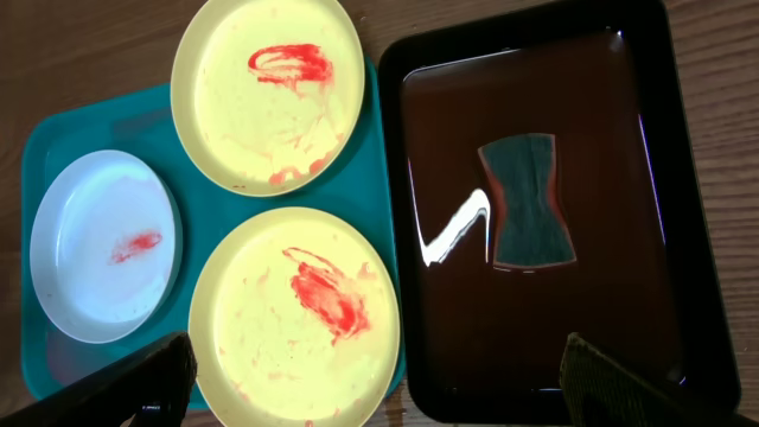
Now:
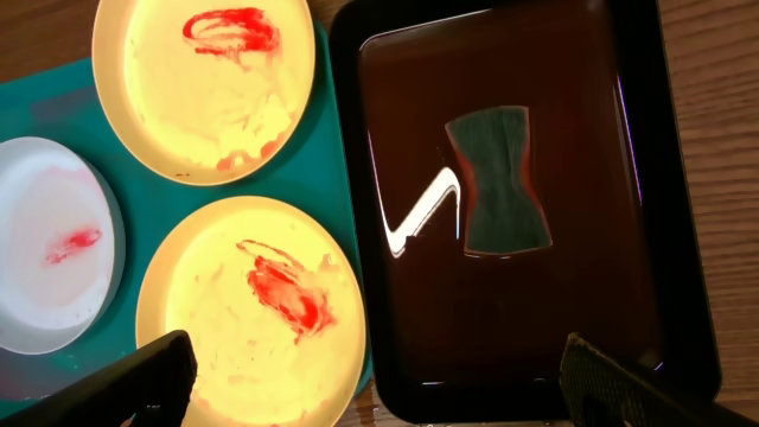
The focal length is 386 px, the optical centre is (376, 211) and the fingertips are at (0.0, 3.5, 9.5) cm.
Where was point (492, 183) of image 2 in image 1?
[521, 202]
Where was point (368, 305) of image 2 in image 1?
[403, 310]
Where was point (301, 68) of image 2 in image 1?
[350, 96]
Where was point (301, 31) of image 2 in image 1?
[352, 64]
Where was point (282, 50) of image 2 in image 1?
[334, 80]
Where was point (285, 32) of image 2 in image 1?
[337, 65]
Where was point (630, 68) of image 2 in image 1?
[649, 102]
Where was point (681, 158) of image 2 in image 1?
[697, 185]
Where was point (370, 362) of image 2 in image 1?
[402, 364]
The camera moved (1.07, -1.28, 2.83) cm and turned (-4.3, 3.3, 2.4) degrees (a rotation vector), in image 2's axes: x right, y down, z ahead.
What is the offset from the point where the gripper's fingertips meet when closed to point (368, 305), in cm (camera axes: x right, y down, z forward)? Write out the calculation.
Same point in image 1: (403, 310)
Lens distortion: small
Without the rotation = (403, 310) rotated by (4.3, -3.3, -2.4) degrees = (384, 279)
Disparity in y = 279 - 305 = -26 px
Pixels from centre = 279 - 211 = 68 px
Depth = (focal length * move down - pixels from centre * move ahead) / disparity = (386 * (-1.28) - 68 * 2.83) / (-26) = (-494.08 - 192.44) / (-26) = -686.52 / (-26) = 26.4 cm
Right of the camera = (x - centre x) * depth / focal length = (368 - 376) * 26.4 / 386 = -0.5 cm
Down from the camera = (y - centre y) * depth / focal length = (305 - 211) * 26.4 / 386 = 6.4 cm
From the fingertips = (right, down, depth) - fingertips = (-0.5, 6.4, 26.4) - (0.0, 3.5, 9.5) = (-0.5, 2.9, 16.9) cm
Between the fingers? no
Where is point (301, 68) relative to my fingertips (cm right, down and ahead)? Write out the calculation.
Same point in image 1: (350, 96)
Lens distortion: small
Without the rotation = (350, 96) rotated by (4.3, -3.3, -2.4) degrees = (321, 65)
Disparity in x = 321 - 301 = 20 px
Pixels from centre = 321 - 376 = -55 px
Depth = (focal length * move right - pixels from centre * move ahead) / disparity = (386 * 1.07 - (-55) * 2.83) / 20 = (413.02 - (-155.65)) / 20 = 568.67 / 20 = 28.4 cm
Right of the camera = (x - centre x) * depth / focal length = (301 - 376) * 28.4 / 386 = -5.5 cm
Down from the camera = (y - centre y) * depth / focal length = (68 - 211) * 28.4 / 386 = -10.5 cm
From the fingertips = (right, down, depth) - fingertips = (-5.5, -10.5, 28.4) - (0.0, 3.5, 9.5) = (-5.5, -14.0, 18.9) cm
Between the fingers? no
